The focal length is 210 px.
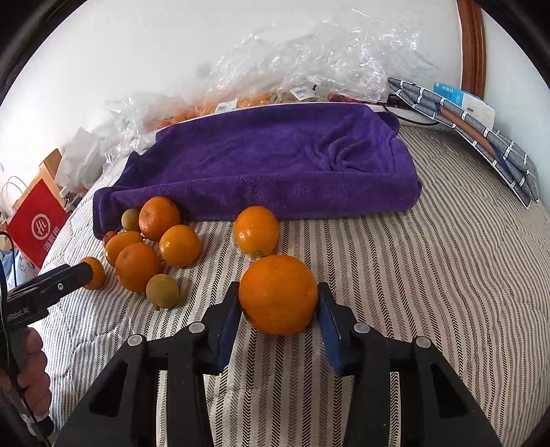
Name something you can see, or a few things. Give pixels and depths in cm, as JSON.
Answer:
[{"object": "greenish fruit", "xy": [162, 290], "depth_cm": 12.5}, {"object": "single orange", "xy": [255, 231], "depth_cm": 13.8}]

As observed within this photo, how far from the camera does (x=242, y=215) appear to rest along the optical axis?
0.477ft

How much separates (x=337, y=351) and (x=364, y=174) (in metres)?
0.119

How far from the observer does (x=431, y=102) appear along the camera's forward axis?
0.225 metres

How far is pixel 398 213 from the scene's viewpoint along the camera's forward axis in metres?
0.164

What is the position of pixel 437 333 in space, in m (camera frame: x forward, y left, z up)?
(0.092, -0.097, -0.061)

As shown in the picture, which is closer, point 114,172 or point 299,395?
point 299,395

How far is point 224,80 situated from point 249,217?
1.357ft

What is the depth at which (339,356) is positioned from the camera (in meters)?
0.065

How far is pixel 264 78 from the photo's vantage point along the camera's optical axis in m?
0.360

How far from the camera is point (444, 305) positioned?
0.103m

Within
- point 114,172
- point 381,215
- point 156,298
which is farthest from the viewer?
point 114,172

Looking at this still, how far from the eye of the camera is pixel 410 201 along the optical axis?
0.146 metres

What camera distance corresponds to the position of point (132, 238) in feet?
0.519

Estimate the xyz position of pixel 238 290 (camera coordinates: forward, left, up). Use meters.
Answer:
(0.107, 0.021, -0.029)

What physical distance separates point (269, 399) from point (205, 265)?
10.5cm

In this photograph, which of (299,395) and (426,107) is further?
(426,107)

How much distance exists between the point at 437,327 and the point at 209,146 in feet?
1.096
